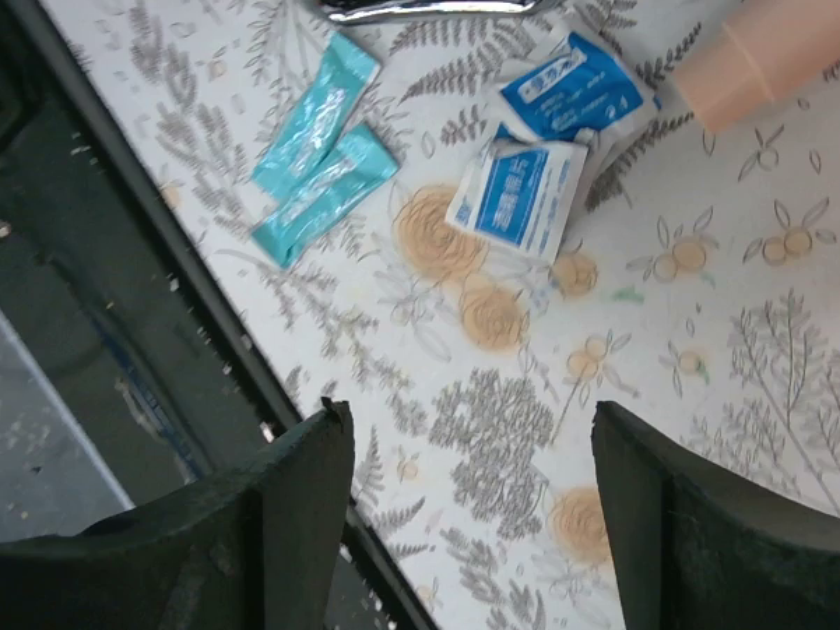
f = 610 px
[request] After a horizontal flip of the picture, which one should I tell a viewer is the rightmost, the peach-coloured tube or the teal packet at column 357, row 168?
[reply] the teal packet
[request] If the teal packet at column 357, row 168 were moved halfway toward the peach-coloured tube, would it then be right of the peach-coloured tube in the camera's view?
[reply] no
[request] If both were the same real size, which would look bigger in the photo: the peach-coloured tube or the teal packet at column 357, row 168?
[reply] the peach-coloured tube
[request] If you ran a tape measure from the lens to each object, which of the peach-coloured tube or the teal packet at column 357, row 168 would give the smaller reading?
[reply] the peach-coloured tube
